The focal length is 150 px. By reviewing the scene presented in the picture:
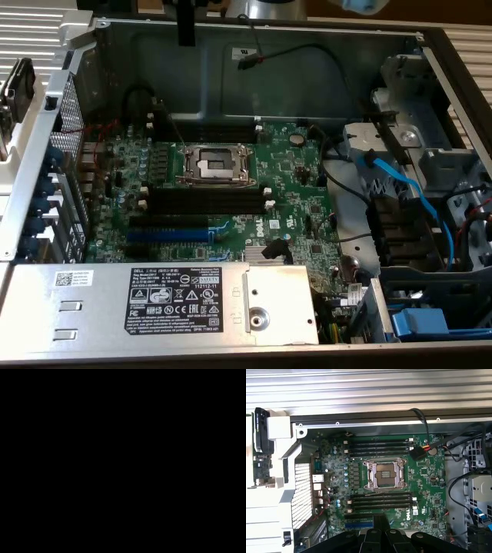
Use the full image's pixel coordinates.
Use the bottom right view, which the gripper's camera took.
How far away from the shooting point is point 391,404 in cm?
37.5

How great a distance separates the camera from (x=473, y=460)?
0.349 meters

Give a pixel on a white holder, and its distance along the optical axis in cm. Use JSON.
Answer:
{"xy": [275, 426], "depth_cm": 20.3}

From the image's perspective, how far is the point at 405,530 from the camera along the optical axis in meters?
0.361

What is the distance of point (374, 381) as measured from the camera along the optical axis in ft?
1.231

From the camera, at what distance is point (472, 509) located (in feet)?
1.178

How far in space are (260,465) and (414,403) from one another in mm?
374

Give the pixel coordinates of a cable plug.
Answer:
[419,451]

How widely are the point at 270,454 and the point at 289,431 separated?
6.75 inches

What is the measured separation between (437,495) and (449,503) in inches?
1.58

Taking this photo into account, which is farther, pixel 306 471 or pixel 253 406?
pixel 253 406

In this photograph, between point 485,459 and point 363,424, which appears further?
point 485,459

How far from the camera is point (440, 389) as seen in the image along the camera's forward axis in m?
0.376

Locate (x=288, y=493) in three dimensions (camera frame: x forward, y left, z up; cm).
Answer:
(21.6, 11.6, -4.4)

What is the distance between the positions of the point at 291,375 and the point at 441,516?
505 millimetres

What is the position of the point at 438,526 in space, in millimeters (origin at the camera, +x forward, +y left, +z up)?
(362, -167, -153)

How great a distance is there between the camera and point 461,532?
375 millimetres

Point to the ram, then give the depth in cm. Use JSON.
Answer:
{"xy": [378, 444], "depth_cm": 35.7}

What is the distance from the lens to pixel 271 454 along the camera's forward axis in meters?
0.336

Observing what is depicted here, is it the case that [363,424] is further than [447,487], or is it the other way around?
[447,487]
